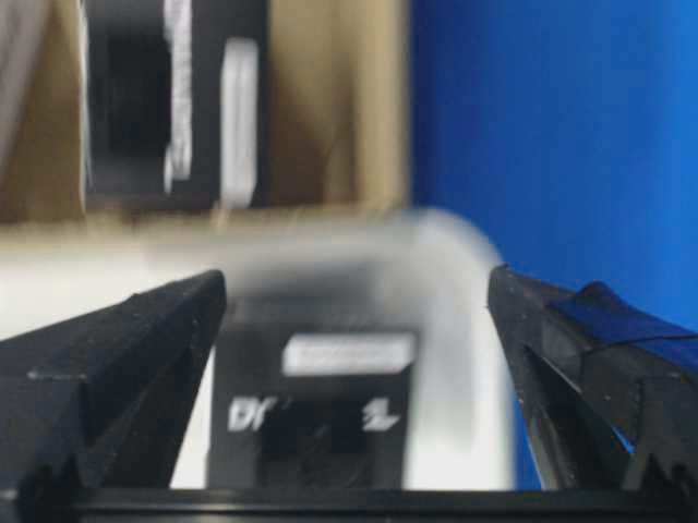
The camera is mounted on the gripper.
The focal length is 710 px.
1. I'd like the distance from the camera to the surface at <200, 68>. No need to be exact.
0.18 m
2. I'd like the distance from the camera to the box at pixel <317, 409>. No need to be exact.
0.20 m
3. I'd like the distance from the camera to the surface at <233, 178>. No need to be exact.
0.19 m
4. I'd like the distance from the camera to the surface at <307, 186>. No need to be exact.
0.25 m
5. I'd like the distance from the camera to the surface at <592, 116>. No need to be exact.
0.26 m
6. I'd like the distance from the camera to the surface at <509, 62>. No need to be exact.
0.25 m
